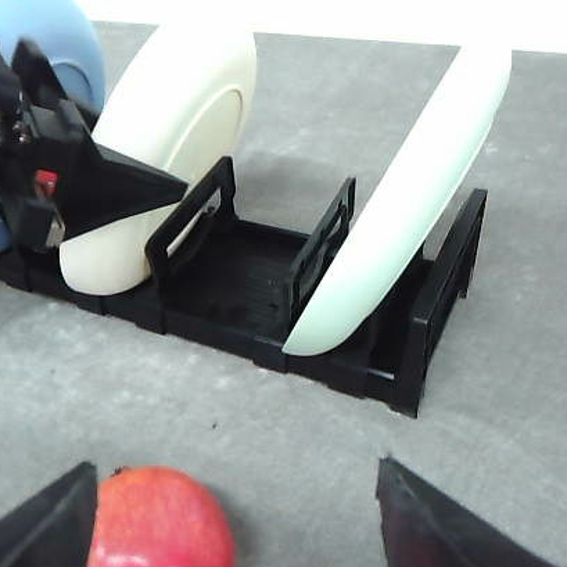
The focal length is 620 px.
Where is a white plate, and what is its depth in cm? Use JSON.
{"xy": [424, 173], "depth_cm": 24.8}
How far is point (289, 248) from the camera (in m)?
0.462
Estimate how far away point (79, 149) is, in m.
0.297
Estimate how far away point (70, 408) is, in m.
0.397
